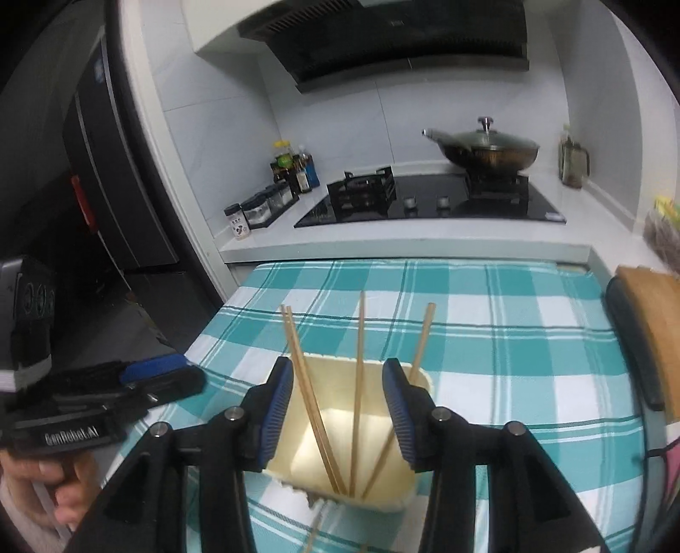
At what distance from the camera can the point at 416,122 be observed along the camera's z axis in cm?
81.9

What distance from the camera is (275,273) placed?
2.189 feet

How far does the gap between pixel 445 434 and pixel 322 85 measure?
1.133 metres

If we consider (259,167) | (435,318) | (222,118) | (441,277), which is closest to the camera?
(435,318)

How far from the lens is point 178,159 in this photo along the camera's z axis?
58.5 centimetres

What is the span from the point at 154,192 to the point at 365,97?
84.1 centimetres

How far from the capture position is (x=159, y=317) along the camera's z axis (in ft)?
4.245

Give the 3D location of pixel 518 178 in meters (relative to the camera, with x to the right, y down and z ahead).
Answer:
(0.513, -0.324, 0.546)

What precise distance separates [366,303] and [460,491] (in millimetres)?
445

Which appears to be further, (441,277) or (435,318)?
(441,277)

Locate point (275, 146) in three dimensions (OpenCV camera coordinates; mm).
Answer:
(-255, -618, 953)

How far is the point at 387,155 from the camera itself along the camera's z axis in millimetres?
954

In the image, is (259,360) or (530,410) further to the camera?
(259,360)

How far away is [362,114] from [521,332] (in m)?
0.964

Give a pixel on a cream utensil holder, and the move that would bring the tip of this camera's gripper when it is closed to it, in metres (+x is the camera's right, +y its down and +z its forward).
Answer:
[421, 374], offset (0.074, 0.035, 0.085)

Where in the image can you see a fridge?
[106,170]

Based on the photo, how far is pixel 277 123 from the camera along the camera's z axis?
39.13 inches

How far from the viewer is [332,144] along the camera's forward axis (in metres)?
0.999

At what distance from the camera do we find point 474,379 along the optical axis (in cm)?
31.0
